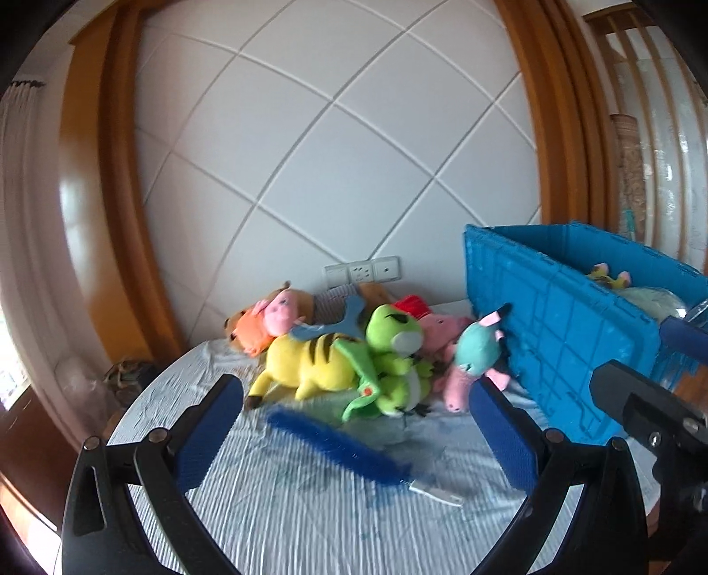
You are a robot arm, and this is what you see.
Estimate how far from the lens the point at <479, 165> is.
Depth: 80.3cm.
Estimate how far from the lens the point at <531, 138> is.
Depth: 75.7cm.
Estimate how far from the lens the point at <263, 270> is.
Depth: 90.0cm.
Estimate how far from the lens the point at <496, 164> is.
Depth: 80.2cm.
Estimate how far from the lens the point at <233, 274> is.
Depth: 89.4cm.
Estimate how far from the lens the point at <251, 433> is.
Depth: 49.9cm.
